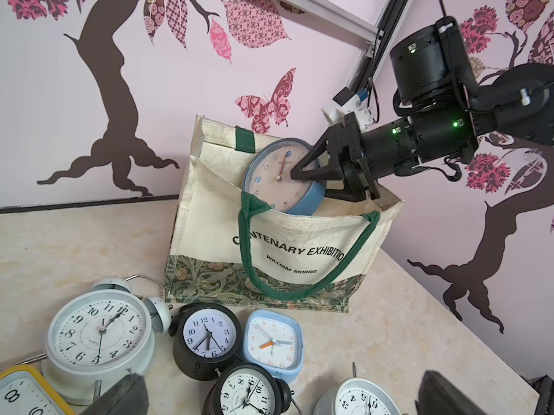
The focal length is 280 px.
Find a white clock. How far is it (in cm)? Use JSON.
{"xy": [101, 340], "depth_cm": 32.0}
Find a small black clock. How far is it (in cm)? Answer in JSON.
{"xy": [205, 329], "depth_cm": 38.7}
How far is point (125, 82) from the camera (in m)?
0.498
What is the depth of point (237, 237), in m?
0.388
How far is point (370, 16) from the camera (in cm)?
71.7
